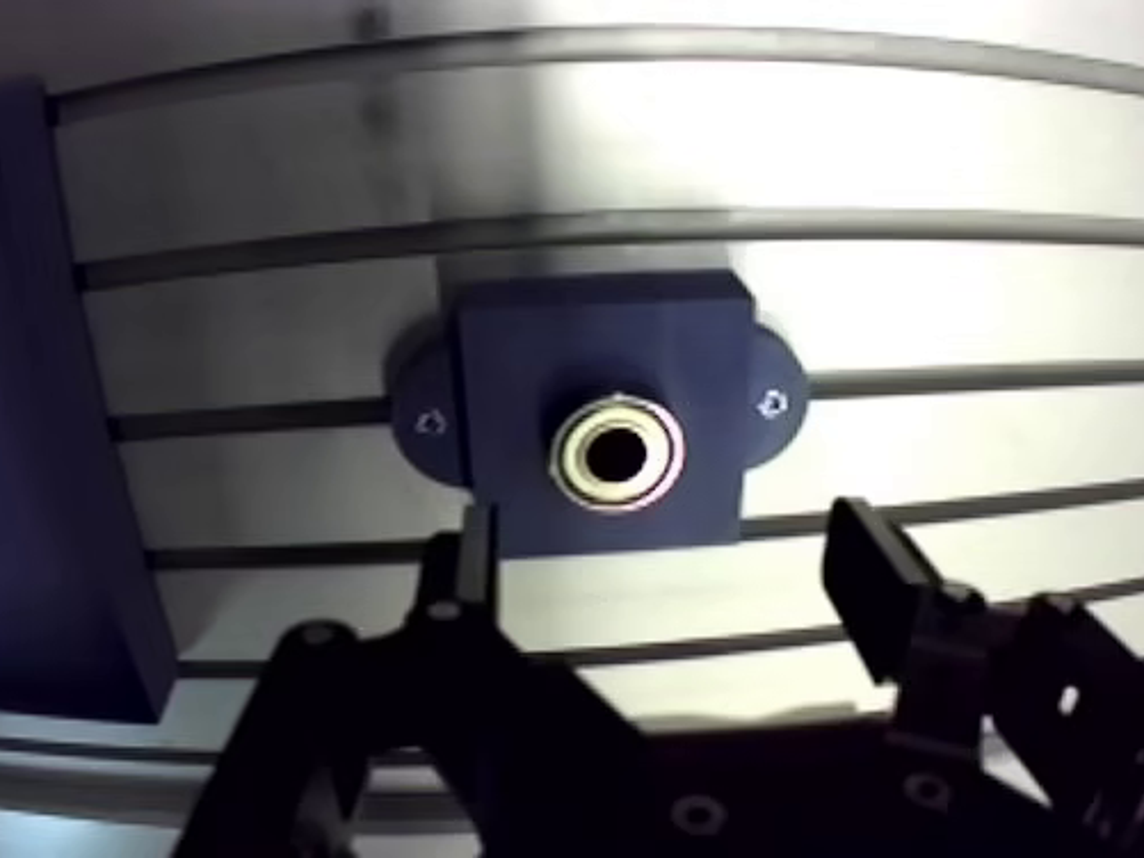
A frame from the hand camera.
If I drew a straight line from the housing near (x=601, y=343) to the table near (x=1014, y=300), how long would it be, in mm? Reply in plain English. Roughly 137 millimetres in a straight line.
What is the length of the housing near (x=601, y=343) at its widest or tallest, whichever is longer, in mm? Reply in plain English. Looks like 119 millimetres.
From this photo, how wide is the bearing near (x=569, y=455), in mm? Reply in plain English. My estimate is 34 millimetres.
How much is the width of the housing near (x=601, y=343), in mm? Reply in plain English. Around 77 millimetres, I'd say.
